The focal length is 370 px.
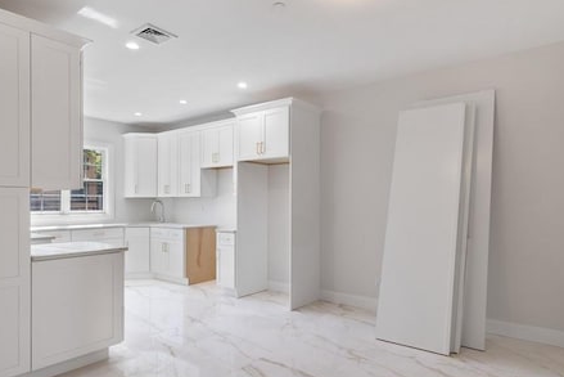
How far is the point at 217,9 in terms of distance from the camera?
2758 mm

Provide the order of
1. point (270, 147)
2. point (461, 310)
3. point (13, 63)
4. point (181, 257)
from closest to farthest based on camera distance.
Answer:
point (13, 63) < point (461, 310) < point (270, 147) < point (181, 257)

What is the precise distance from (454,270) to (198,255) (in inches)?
152

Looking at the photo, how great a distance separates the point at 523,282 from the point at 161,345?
3299 mm

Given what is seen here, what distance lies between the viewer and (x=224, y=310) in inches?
166

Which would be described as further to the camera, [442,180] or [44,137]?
[442,180]

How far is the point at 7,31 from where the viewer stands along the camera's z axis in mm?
2535

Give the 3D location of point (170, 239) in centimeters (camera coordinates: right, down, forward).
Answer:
(-170, 81, 578)

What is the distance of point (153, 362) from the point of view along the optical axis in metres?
2.89

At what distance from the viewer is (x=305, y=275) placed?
14.3ft

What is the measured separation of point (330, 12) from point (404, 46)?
2.98ft

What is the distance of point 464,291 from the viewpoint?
312 cm

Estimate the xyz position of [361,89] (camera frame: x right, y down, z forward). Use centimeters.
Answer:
(95, -115, 432)

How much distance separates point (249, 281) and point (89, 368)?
92.3 inches

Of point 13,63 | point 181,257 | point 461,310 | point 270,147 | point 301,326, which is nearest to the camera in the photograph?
point 13,63

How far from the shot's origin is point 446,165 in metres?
3.25

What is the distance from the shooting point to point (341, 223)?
4.44 meters

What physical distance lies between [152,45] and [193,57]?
37cm

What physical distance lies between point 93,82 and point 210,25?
85.9 inches

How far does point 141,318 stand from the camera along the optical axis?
4009mm

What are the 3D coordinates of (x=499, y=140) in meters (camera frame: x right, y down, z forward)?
(2.05, -0.44, 3.31)

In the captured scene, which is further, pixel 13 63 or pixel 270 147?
pixel 270 147

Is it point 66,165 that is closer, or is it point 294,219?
point 66,165
